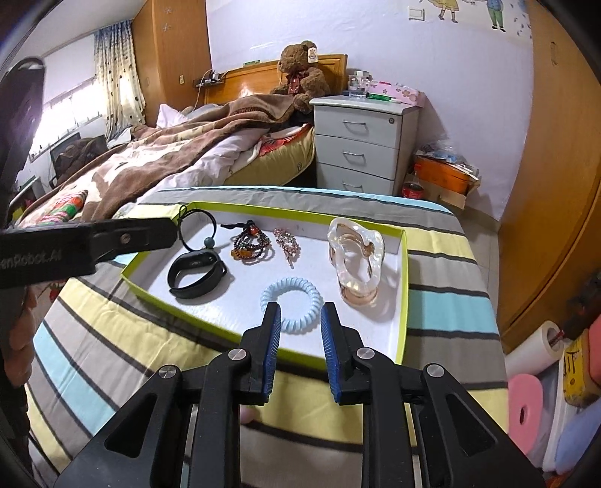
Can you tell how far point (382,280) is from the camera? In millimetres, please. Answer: 219
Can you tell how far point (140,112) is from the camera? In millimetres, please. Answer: 1797
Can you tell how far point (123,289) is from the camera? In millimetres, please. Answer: 226
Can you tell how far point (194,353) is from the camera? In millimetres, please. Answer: 172
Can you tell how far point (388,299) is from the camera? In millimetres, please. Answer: 202
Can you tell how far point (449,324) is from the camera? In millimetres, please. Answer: 174
